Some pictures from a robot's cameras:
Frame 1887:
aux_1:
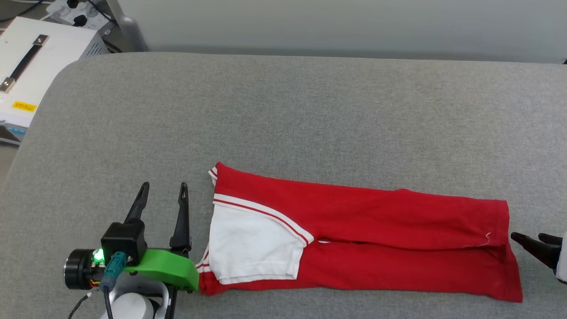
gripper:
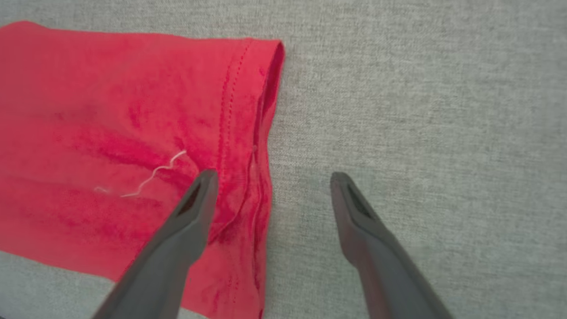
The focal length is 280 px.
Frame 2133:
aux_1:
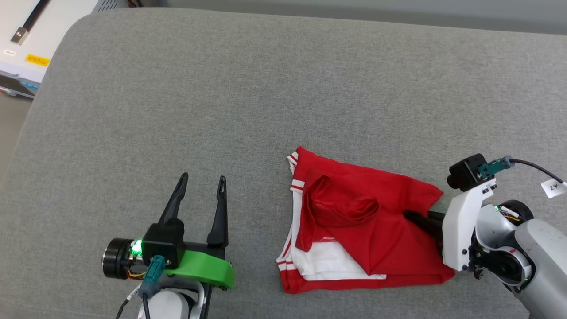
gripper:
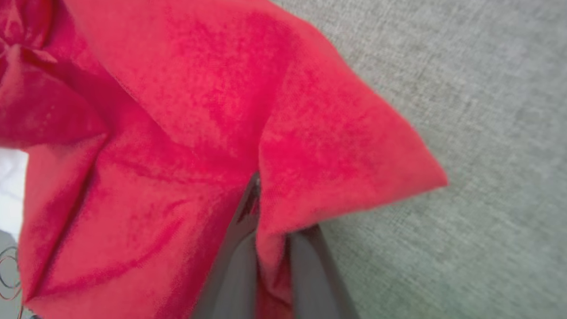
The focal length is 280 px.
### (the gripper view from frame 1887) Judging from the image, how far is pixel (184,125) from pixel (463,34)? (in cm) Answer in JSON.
{"answer_cm": 13.1}

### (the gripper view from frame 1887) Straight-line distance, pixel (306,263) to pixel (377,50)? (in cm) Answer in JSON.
{"answer_cm": 10.6}

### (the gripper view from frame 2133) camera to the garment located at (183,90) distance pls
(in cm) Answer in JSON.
{"answer_cm": 9.3}

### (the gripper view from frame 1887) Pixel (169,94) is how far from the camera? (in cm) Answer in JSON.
{"answer_cm": 13.2}

